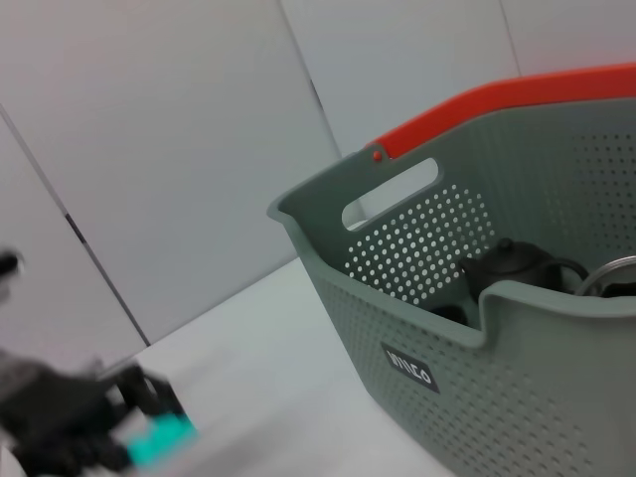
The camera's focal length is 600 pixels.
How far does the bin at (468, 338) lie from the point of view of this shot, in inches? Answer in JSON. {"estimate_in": 11}
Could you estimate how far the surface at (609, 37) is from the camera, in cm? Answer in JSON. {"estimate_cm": 47}
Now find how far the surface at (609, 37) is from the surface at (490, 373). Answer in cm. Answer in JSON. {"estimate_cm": 32}
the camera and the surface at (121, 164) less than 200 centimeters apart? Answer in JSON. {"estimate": true}
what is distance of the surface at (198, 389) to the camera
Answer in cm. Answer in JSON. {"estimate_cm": 70}
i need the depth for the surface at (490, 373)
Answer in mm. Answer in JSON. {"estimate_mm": 296}
